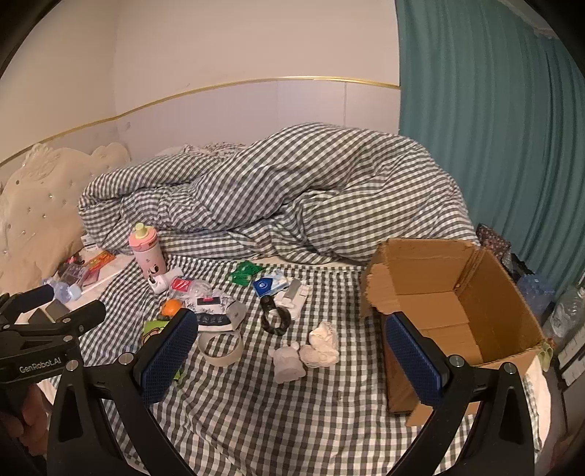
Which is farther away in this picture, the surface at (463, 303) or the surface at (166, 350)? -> The surface at (463, 303) is deeper.
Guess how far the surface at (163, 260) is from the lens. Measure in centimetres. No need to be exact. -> Maybe 57 cm.
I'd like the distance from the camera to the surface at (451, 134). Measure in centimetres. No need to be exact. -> That's 109 cm.
